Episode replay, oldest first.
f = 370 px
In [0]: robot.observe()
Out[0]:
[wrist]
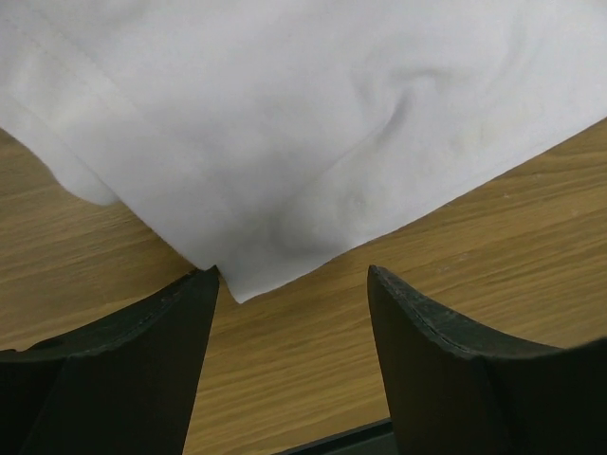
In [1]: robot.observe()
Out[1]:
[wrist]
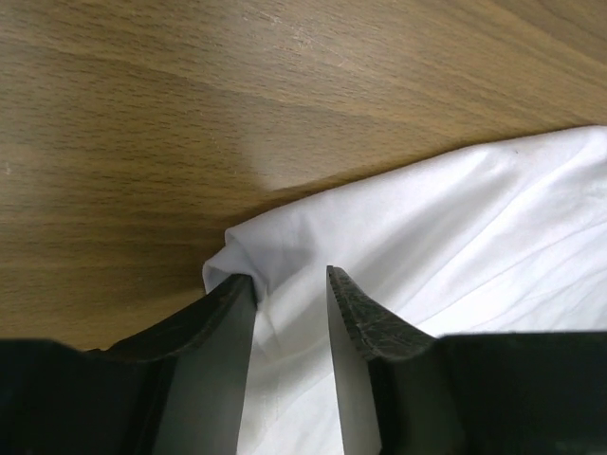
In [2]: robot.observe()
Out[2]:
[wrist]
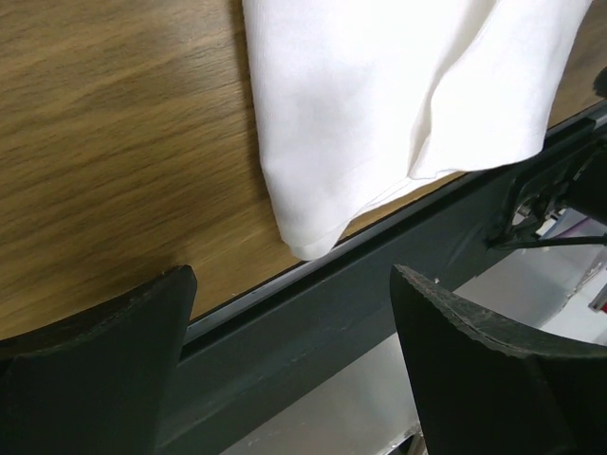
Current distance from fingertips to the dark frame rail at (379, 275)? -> 121 mm
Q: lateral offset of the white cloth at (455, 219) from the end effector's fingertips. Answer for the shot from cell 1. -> right: 80 mm
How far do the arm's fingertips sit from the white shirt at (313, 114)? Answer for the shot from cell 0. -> 62 mm
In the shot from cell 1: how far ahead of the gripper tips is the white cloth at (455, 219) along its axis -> 39 mm
